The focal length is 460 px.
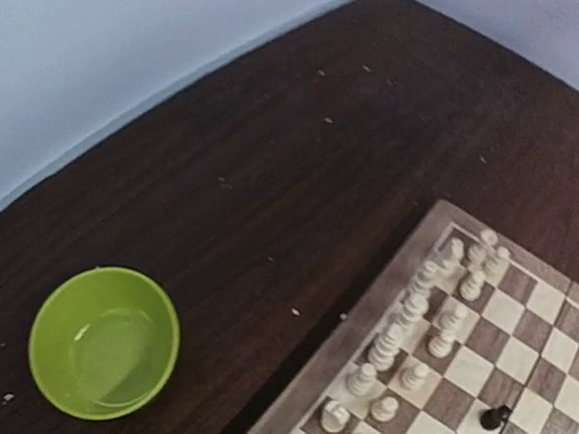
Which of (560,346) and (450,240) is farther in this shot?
(450,240)

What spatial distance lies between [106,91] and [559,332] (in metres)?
0.510

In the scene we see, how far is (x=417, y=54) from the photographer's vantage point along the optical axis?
582 millimetres

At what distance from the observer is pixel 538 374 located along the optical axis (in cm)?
30.5

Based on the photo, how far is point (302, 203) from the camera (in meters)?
0.431

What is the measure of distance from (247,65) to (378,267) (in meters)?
0.313

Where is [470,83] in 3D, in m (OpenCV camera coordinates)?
(0.230, -0.174, 0.549)

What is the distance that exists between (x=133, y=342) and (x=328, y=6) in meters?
0.552

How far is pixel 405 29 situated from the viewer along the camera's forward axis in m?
0.619

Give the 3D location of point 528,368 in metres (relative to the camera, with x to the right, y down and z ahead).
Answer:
(0.182, 0.115, 0.309)

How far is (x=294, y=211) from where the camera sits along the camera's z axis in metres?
0.425

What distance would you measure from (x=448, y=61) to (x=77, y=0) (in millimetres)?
458

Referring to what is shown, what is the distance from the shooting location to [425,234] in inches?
15.05

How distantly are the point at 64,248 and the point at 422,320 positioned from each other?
0.321m

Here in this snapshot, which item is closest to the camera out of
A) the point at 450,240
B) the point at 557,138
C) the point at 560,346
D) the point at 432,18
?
the point at 560,346

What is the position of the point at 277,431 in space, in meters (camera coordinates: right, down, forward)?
(-0.009, 0.143, 0.288)

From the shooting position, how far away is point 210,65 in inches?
22.14

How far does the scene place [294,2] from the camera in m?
0.624

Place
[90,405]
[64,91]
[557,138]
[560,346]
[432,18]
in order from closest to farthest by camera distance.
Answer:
[90,405] < [560,346] < [64,91] < [557,138] < [432,18]

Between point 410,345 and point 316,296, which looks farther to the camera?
point 316,296

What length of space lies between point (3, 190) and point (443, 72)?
0.546m

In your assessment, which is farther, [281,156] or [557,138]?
[557,138]

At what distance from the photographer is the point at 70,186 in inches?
17.46
